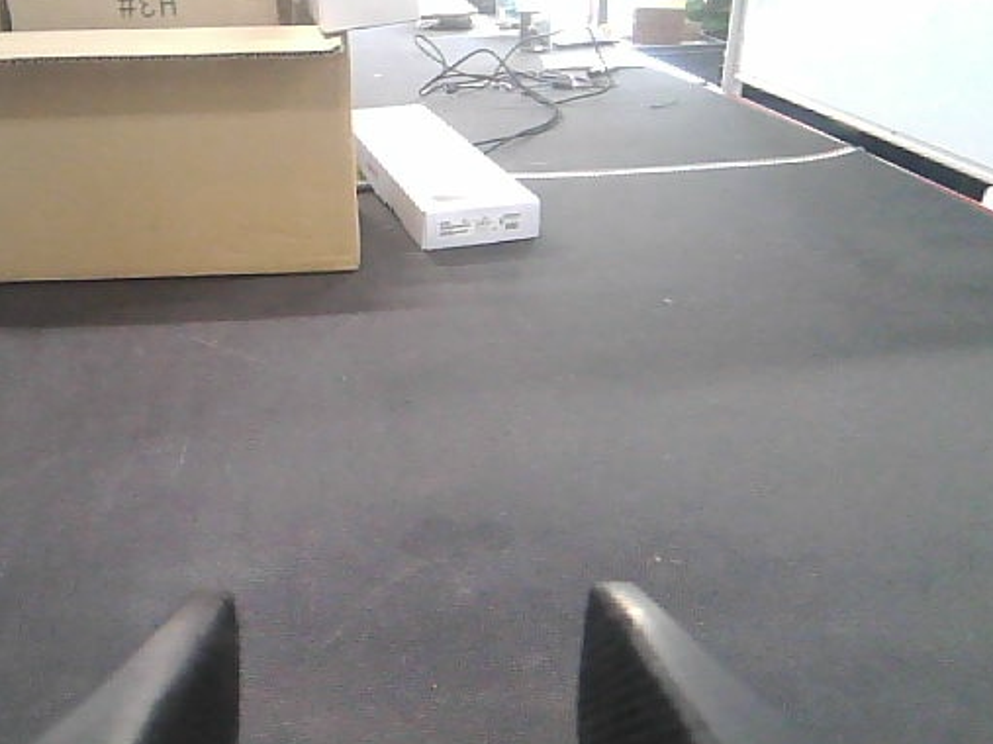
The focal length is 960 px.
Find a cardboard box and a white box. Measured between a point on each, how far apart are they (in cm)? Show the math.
Cardboard box: pixel (183, 149), depth: about 94.3 cm
White box: pixel (451, 196), depth: about 109.9 cm
Difference across the image: about 26.7 cm
Depth difference = 109.9 - 94.3 = 15.6 cm
Total distance = sqrt(difference across the image^2 + depth difference^2) = sqrt(26.7^2 + 15.6^2) = 30.9 cm
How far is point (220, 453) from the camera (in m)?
0.70
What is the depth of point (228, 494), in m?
0.65
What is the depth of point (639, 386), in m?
0.78
